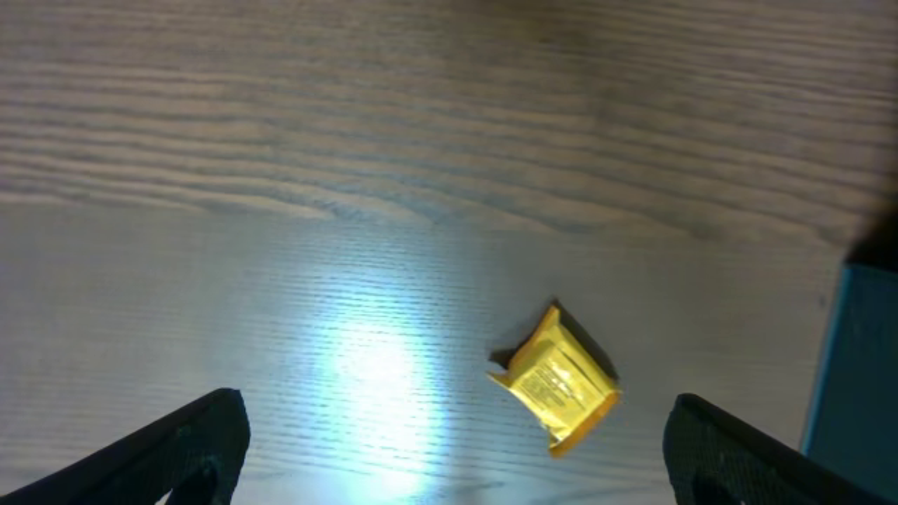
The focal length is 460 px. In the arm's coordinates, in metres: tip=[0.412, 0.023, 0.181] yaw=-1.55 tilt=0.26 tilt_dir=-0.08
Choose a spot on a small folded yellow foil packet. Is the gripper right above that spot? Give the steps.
Small folded yellow foil packet: pixel (557, 382)
Spot straight below the gripper: (442, 247)
Error right in the image ≈ 0.069 m
Error up in the image ≈ -0.077 m
Image right, in the arm's axes = (cos(yaw), sin(yaw)) = (cos(-1.55), sin(-1.55)) = (0.021, -1.000)
Image up, in the arm's axes = (-sin(yaw), cos(yaw)) = (1.000, 0.021)
Move = error right × image right + error up × image up = 0.069 × (0.021, -1.000) + (-0.077) × (1.000, 0.021) = (-0.076, -0.071) m
Target = tip + move = (0.412, 0.023) + (-0.076, -0.071) = (0.336, -0.048) m
Length of the move = √((-0.076)² + (-0.071)²) = 0.104 m
Lined up (within 0.02 m)? 0.104 ≥ 0.02, so no
